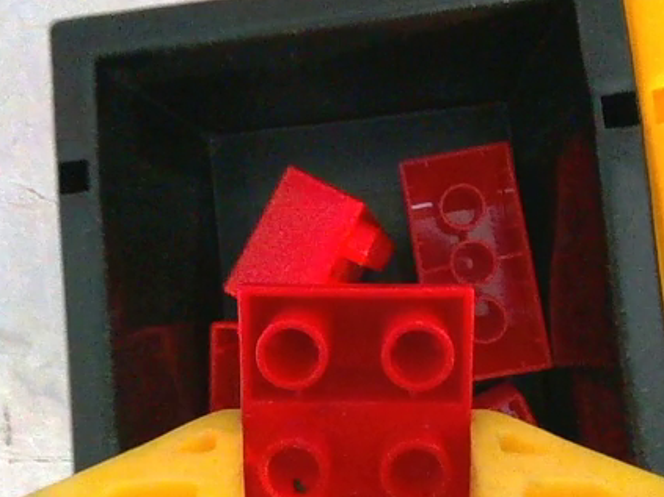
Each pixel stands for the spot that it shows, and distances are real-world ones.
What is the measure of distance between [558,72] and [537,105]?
2.1cm

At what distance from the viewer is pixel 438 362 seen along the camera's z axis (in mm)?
81

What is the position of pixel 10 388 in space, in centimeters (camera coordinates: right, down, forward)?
(-10.9, 4.7, 21.3)

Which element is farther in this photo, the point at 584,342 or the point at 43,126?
the point at 43,126

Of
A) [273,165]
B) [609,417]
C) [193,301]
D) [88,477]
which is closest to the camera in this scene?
[88,477]

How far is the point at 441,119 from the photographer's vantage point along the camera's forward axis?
7.63 inches

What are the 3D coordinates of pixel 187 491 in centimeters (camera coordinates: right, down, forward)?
(-1.6, 2.7, 7.2)

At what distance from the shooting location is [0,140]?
21.7 centimetres

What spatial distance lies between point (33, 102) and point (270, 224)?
12.9 centimetres

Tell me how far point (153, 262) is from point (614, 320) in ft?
0.341

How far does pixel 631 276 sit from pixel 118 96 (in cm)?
11.5

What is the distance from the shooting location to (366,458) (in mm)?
83

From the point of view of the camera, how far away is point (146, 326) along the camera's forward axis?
14.5 centimetres

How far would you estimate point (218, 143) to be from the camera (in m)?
0.204

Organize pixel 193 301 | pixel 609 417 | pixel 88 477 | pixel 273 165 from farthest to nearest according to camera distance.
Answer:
pixel 273 165 → pixel 193 301 → pixel 609 417 → pixel 88 477

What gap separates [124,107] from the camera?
141 millimetres

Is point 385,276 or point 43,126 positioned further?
point 43,126

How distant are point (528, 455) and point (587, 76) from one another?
7.7 centimetres

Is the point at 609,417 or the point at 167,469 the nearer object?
the point at 167,469

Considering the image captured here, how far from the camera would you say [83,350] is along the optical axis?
128mm

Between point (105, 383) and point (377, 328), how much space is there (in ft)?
0.234

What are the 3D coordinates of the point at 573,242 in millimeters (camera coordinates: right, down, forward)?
(55, -1, 137)

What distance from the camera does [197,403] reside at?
6.71 inches
